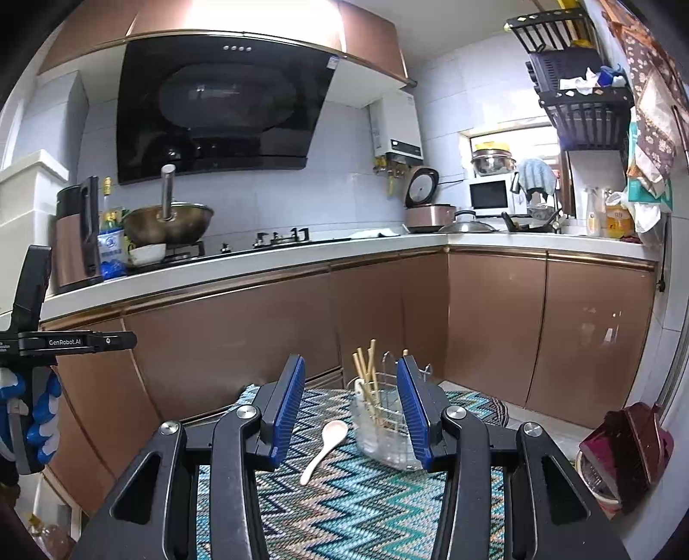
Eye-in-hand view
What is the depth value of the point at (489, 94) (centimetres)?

114.6cm

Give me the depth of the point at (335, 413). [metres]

0.521m

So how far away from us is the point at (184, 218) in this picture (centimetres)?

63.0cm

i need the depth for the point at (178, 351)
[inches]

20.6in

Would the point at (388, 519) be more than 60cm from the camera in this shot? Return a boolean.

False

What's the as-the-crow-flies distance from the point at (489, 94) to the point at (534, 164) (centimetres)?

66.7cm

